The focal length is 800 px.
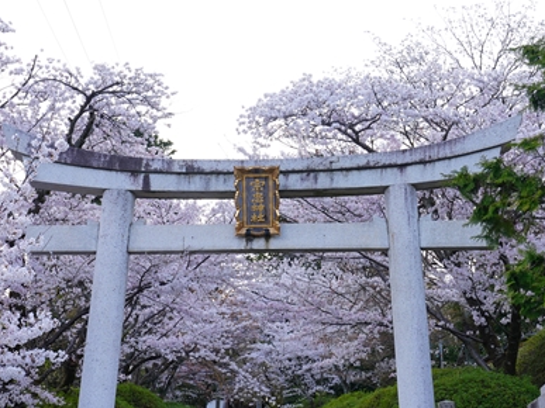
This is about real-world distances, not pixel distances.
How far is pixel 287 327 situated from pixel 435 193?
441 cm

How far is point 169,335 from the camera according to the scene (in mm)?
14971

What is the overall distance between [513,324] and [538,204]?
6404mm

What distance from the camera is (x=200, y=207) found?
16000 millimetres

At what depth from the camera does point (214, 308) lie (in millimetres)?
15080

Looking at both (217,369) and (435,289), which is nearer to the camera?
(435,289)

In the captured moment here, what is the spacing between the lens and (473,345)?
534 inches

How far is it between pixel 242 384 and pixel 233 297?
4.21 metres

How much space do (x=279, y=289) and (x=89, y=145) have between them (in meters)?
4.36

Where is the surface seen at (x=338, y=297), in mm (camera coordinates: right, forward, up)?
(1223, 14699, -1732)

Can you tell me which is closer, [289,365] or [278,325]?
[278,325]

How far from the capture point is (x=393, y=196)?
10970 mm

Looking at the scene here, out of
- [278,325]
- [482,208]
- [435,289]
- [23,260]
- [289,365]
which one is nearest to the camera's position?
[482,208]

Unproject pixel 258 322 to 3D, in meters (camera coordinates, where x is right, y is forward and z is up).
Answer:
(-0.33, 18.61, -2.79)

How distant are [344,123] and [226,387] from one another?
55.5ft

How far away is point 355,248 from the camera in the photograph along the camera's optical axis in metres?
10.9

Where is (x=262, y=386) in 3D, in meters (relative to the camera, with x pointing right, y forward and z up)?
(-0.29, 22.97, -5.30)

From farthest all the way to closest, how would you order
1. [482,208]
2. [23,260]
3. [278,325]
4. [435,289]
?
[278,325], [435,289], [23,260], [482,208]

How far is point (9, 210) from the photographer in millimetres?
7068

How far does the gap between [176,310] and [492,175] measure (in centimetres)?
867

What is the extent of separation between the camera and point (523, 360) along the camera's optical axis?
1382cm

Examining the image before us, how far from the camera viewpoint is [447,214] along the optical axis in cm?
1353

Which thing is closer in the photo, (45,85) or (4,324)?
(4,324)
